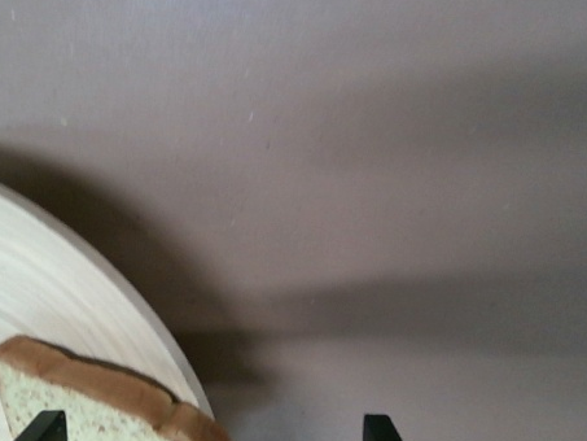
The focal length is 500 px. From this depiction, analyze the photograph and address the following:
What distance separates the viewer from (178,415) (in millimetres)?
202

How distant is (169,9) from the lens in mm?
199

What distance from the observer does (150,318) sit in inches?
7.91

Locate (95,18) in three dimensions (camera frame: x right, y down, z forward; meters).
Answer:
(-0.082, -0.083, 0.204)

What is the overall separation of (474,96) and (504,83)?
0.035 feet

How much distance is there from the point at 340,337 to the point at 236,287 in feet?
0.177

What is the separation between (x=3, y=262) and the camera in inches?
8.63

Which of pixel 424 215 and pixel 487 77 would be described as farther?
pixel 424 215

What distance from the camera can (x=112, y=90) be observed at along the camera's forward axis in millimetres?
213

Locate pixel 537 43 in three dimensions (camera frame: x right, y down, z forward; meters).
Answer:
(0.085, -0.062, 0.185)

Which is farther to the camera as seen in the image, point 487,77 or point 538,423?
point 538,423

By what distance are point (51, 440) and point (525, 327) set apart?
18.9 centimetres

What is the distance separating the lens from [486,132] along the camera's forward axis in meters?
0.197

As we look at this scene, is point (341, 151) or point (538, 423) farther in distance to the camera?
point (538, 423)

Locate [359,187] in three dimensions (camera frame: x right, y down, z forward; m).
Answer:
(0.027, -0.013, 0.211)

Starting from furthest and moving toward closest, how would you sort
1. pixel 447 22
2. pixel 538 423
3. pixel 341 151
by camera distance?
1. pixel 538 423
2. pixel 341 151
3. pixel 447 22

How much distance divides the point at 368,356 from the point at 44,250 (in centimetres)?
15.3

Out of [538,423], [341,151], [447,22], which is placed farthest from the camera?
[538,423]

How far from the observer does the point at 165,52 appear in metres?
0.204

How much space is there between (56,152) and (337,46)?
135 millimetres

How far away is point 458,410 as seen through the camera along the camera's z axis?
0.238m

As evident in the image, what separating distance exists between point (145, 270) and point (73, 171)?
58 mm

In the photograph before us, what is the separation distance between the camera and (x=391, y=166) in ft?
0.676
